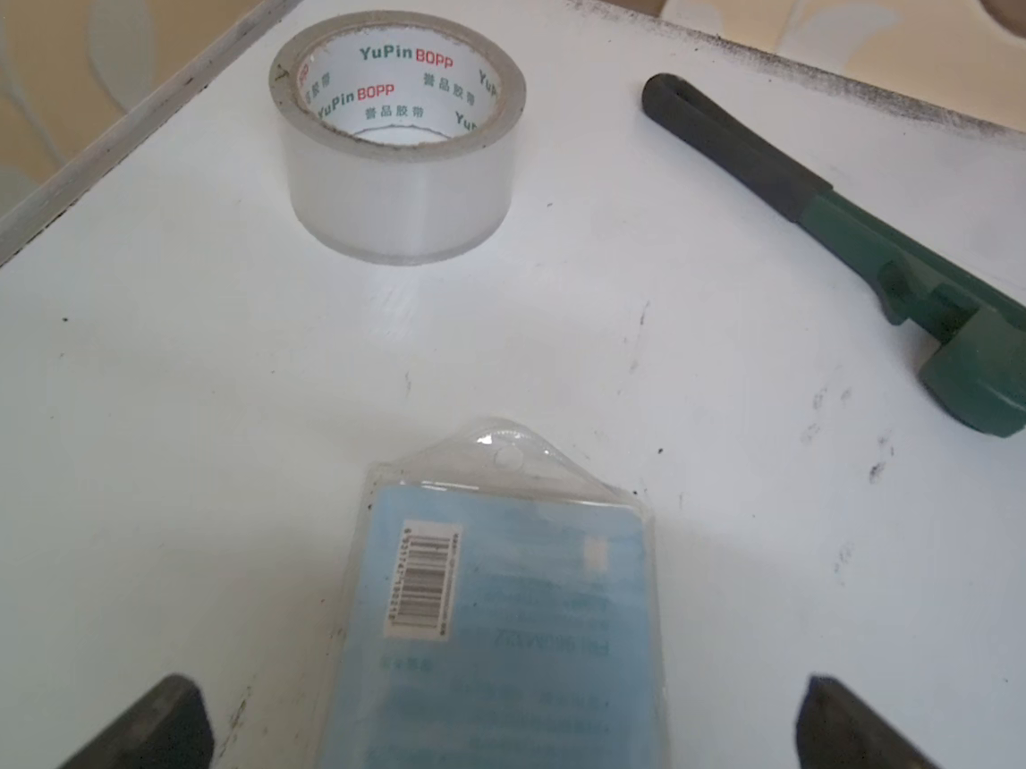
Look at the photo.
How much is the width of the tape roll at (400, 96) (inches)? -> 3.2 in.
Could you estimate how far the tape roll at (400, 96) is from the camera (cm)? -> 27.4 cm.
